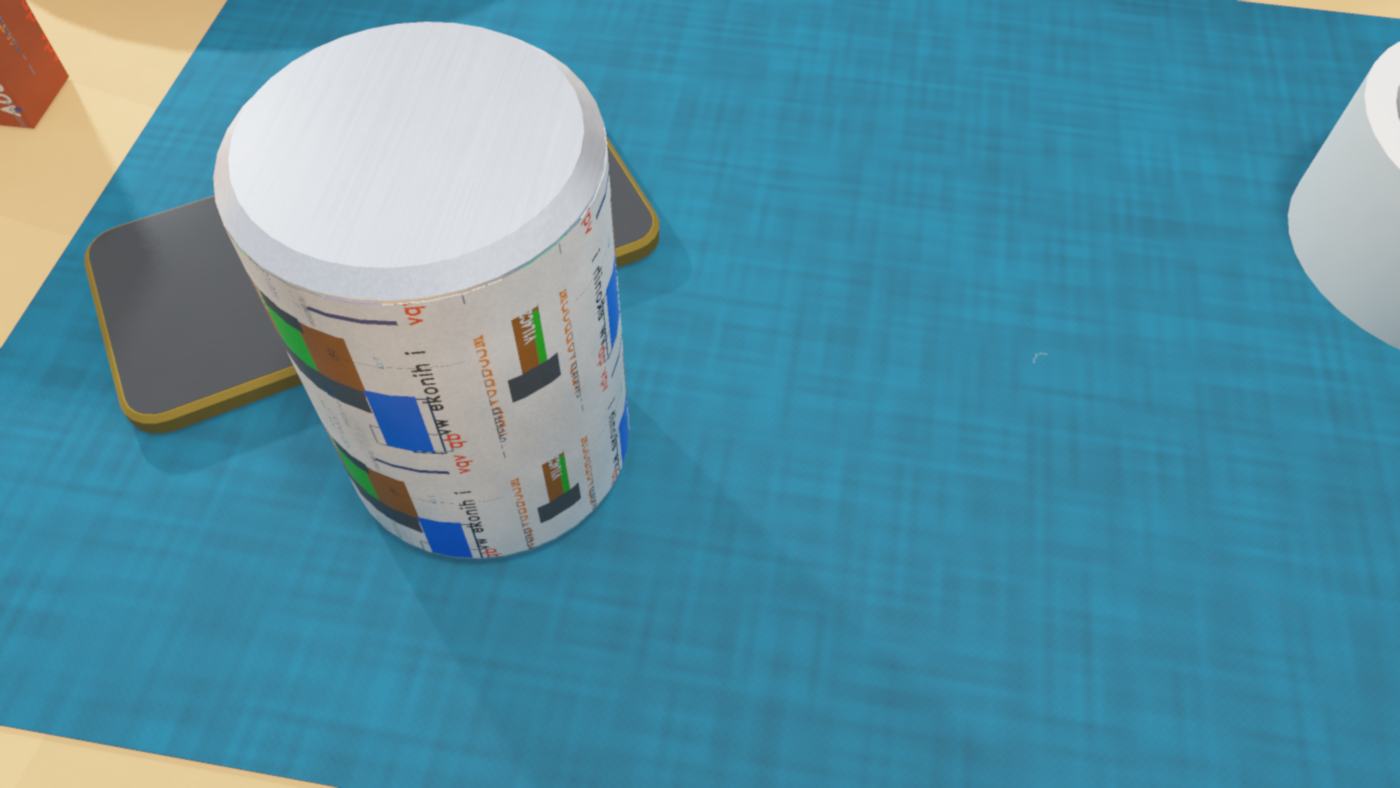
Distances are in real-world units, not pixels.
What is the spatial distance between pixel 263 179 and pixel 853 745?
0.17 meters

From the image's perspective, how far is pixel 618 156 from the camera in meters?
0.35

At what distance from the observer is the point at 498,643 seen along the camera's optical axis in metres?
0.27

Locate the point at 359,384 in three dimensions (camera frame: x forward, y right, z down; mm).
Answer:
(217, -66, -2)

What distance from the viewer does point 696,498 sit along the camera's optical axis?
0.29m

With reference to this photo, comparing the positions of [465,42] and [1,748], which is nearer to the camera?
[465,42]

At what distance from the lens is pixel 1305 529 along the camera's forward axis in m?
0.29

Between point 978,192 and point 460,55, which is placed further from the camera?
point 978,192

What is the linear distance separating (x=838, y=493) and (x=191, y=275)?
0.640ft

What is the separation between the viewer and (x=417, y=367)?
210mm

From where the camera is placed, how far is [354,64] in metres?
0.22

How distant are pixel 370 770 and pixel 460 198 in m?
0.13

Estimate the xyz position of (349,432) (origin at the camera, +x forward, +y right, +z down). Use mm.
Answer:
(239, -75, 8)

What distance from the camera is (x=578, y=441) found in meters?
0.26

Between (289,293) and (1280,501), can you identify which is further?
(1280,501)

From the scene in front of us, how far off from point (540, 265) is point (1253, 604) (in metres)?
0.20

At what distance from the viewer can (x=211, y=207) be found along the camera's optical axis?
338 millimetres

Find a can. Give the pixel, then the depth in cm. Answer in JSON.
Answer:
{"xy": [441, 276], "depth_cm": 19.4}
